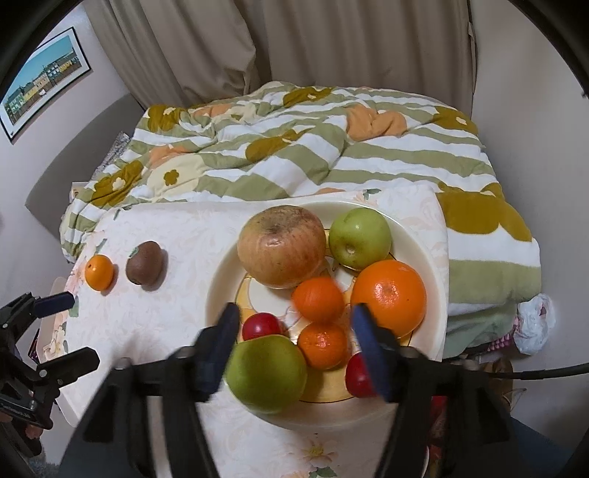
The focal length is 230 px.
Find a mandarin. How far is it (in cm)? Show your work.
Pixel: (318, 300)
Edge pixels: (296, 310), (341, 291)
Span in the image = √((341 − 296)² + (310 − 291)²) = 49 px
Physical span ≈ 3.4 cm
Depth = focal length × physical span / span in the image = 230 × 3.4 / 49 = 16.0 cm
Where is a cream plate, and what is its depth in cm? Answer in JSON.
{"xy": [410, 250], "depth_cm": 17.5}
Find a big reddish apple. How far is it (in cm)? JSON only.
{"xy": [282, 246], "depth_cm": 15.7}
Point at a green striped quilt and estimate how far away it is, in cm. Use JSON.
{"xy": [313, 147], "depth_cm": 55.3}
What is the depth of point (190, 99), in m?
1.097
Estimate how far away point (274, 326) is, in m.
0.168
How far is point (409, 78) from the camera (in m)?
0.817
